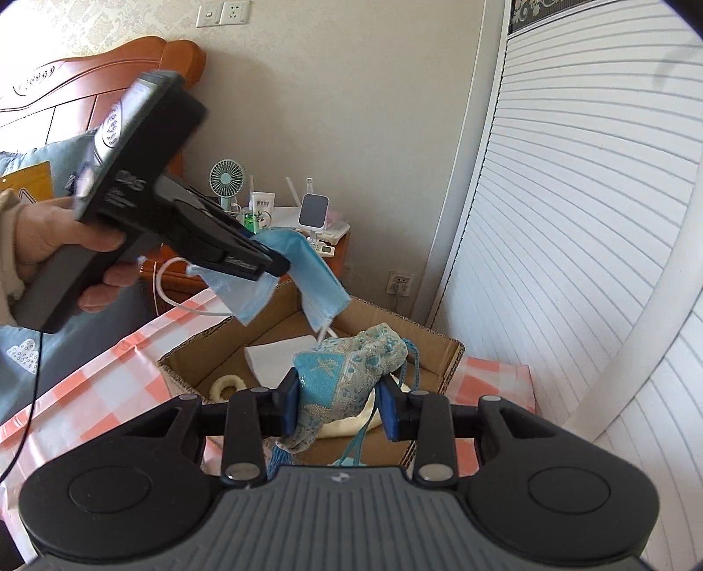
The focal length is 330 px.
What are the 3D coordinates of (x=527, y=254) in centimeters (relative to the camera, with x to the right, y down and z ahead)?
(33.8, -8.3, 52.8)

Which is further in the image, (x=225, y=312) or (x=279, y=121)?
(x=279, y=121)

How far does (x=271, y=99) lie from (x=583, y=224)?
2.808ft

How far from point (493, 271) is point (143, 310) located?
2.774ft

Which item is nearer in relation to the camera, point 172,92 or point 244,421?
point 244,421

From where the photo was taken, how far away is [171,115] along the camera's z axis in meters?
0.125

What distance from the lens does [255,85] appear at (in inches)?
31.08

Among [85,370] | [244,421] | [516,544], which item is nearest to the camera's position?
[516,544]

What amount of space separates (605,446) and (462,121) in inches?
34.68

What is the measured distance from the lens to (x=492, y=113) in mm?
716

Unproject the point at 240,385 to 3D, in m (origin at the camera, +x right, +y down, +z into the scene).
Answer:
(-0.114, 0.095, 0.345)

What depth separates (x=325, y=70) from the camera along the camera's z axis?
75.8 centimetres

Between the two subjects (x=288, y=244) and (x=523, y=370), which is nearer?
(x=288, y=244)

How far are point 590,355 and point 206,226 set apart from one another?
0.431 m

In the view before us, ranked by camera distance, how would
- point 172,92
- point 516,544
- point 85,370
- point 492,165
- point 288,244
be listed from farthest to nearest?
point 492,165 > point 85,370 > point 288,244 > point 172,92 > point 516,544

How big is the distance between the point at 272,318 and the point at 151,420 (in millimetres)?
372

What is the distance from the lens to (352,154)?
894mm

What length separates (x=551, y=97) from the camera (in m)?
0.428

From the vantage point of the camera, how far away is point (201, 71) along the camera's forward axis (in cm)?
70.8

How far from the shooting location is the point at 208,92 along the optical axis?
0.795 m

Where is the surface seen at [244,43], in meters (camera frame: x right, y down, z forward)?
(-0.290, -0.755, 0.711)

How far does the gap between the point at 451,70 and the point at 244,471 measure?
100.3cm

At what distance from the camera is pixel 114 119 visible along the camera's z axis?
0.121m
